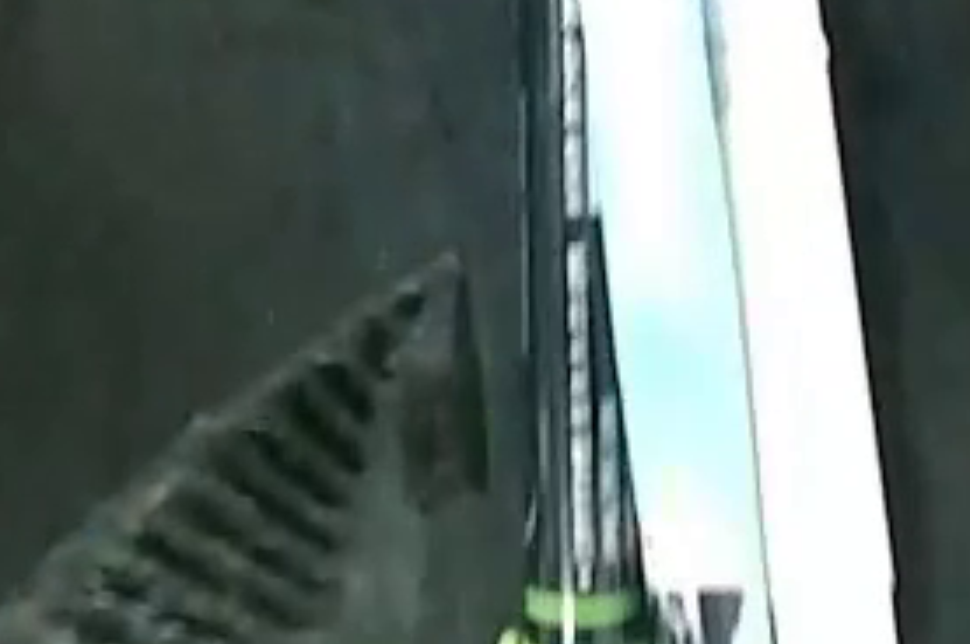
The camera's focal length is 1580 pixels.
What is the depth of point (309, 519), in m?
0.10
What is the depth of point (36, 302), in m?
0.16
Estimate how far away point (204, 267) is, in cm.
15.7
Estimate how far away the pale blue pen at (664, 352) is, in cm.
14.7
